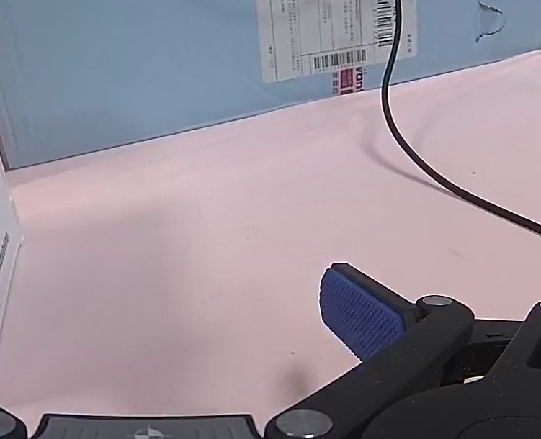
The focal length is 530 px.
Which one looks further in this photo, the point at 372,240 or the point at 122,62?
the point at 122,62

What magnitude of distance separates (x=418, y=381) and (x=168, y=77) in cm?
28.8

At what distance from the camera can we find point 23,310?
0.674 ft

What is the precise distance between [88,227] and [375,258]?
13.9 cm

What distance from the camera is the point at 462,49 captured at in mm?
406

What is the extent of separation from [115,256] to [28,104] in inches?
5.04

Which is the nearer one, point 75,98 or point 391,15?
point 75,98

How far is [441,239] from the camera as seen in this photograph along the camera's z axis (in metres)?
0.235

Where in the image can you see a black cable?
(483, 203)

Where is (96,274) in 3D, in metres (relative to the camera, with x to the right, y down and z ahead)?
(-0.075, 0.025, 0.227)

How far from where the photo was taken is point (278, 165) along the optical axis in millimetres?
303

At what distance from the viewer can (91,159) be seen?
321 millimetres

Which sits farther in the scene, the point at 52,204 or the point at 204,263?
the point at 52,204

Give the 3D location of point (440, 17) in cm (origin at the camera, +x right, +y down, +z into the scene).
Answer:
(13.8, -14.9, 38.4)

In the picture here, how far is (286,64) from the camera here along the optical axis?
353mm

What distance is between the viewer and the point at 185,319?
20.3 cm

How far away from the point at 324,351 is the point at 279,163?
140 mm

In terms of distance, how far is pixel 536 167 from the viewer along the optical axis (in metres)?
0.279

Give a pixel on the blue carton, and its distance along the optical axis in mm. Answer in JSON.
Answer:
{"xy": [185, 19], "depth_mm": 309}
